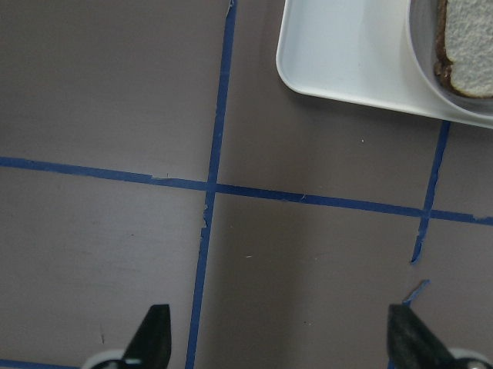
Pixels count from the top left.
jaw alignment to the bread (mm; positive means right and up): +186, +179
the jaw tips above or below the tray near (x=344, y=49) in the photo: below
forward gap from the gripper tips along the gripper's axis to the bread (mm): 191
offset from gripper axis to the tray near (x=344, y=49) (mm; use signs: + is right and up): +83, +172
